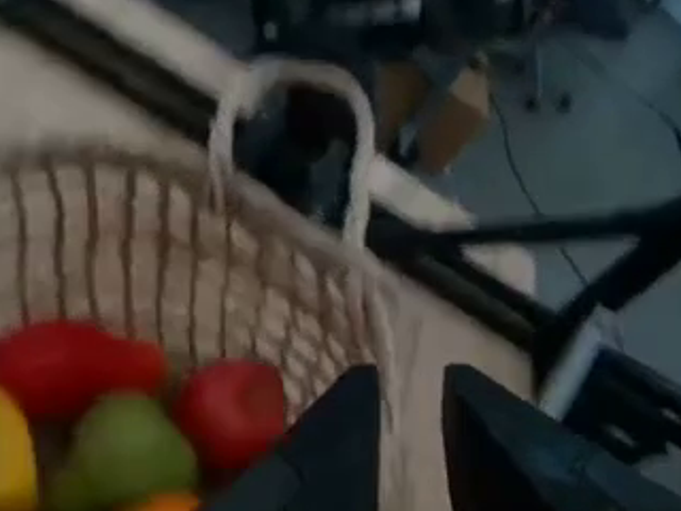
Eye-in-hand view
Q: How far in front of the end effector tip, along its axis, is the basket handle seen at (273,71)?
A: It's 15.7 inches.
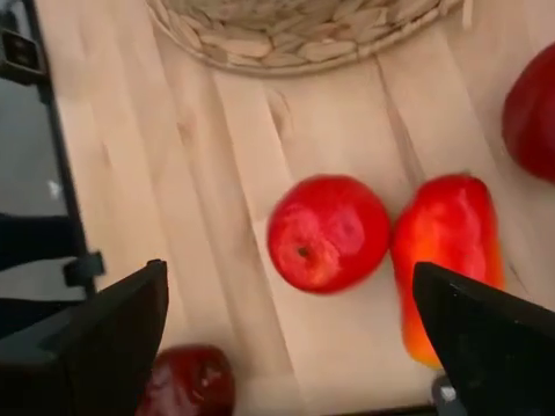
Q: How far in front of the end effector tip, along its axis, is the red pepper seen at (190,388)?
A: It's 4.4 inches.
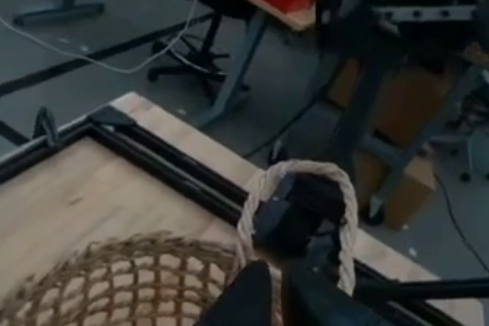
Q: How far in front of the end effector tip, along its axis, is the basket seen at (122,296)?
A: It's 11.0 inches.
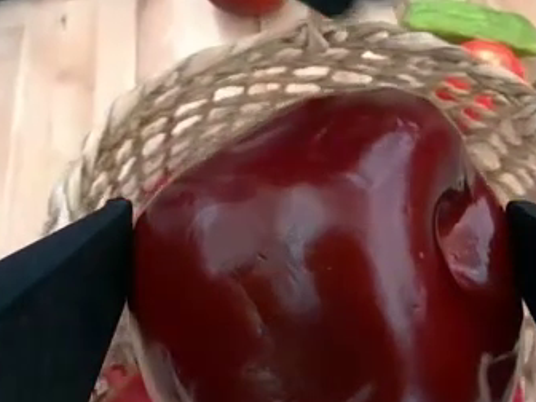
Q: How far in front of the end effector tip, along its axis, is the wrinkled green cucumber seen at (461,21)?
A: It's 14.4 inches.
